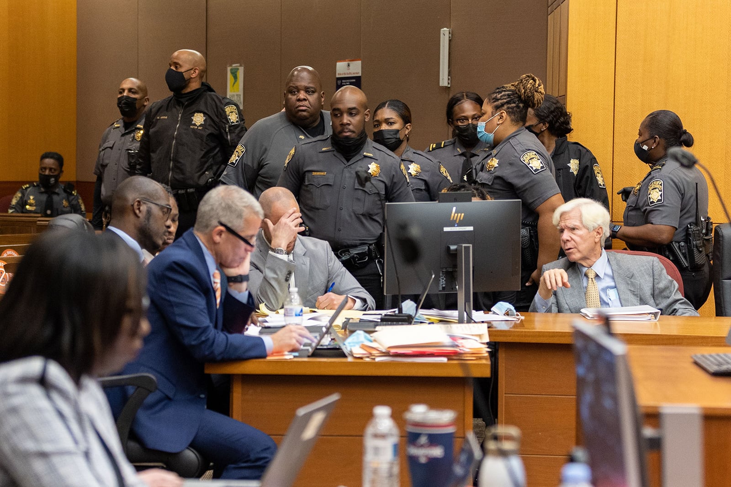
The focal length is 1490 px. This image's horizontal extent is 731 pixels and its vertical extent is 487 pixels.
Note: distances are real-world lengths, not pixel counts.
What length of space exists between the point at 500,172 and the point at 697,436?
5.28m

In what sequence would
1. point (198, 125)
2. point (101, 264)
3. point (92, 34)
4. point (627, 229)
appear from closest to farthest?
1. point (101, 264)
2. point (627, 229)
3. point (198, 125)
4. point (92, 34)

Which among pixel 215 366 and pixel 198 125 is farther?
pixel 198 125

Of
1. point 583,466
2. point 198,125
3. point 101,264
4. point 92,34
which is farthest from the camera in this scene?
point 92,34

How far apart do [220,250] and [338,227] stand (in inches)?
108

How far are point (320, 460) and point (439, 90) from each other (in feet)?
28.6

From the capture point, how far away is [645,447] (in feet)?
6.03

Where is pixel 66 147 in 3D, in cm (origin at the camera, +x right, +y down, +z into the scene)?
(-324, -104, 1617)

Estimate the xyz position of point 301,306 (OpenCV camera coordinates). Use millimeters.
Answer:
(-254, 249, 5934)

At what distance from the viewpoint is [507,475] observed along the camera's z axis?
2070 millimetres

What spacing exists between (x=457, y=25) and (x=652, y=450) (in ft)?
34.9

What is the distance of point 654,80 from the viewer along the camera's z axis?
991 centimetres

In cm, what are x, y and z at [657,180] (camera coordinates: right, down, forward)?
(154, -33, 786)

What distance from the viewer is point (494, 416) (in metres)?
5.92

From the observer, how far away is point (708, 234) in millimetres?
7992

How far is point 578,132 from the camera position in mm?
10133

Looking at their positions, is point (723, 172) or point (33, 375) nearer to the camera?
point (33, 375)

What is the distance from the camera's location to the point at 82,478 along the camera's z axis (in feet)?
7.64

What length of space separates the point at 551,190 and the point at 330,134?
4.61 feet

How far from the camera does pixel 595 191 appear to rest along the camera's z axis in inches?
355

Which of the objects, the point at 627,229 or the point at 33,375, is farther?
the point at 627,229

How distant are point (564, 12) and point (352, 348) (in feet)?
21.0

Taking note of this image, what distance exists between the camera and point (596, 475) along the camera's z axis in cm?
215
